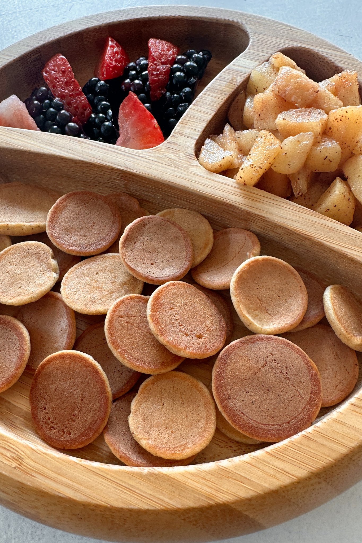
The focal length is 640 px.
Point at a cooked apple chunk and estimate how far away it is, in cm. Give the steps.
Location: (259, 158)
Edge pixels: (242, 184), (273, 136)
Size in pixels = √((273 - 242)² + (184 - 136)²) = 57 px
Physical size ≈ 2.2 cm
Distance = focal length · physical size / size in pixels = 640 · 2.2 / 57 = 24.7 cm
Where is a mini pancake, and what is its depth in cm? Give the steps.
Location: (266, 388)
Edge pixels: (218, 355), (313, 420)
Size in pixels = √((313 - 218)² + (420 - 355)²) = 115 px
Physical size ≈ 4.0 cm
Distance = focal length · physical size / size in pixels = 640 · 4.0 / 115 = 22.3 cm
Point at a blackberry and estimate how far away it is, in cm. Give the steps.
Location: (51, 113)
Edge pixels: (31, 95), (86, 137)
Size in pixels = √((86 - 31)² + (137 - 95)²) = 69 px
Physical size ≈ 3.1 cm
Distance = focal length · physical size / size in pixels = 640 · 3.1 / 69 = 28.8 cm
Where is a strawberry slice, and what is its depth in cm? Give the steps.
Location: (66, 87)
Edge pixels: (50, 60), (86, 120)
Size in pixels = √((86 - 50)² + (120 - 60)²) = 70 px
Physical size ≈ 3.2 cm
Distance = focal length · physical size / size in pixels = 640 · 3.2 / 70 = 29.3 cm
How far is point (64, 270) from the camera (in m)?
0.259
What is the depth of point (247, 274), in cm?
24.1
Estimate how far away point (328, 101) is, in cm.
25.4
